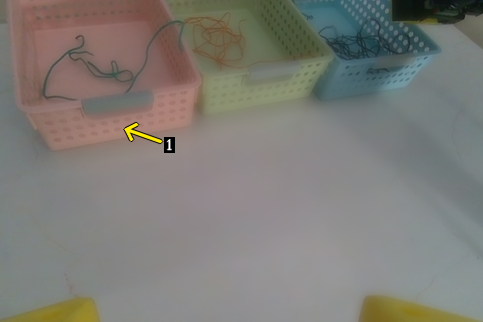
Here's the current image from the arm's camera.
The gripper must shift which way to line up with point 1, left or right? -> Confirmed: left.
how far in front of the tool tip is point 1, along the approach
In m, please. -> 0.342 m ahead.
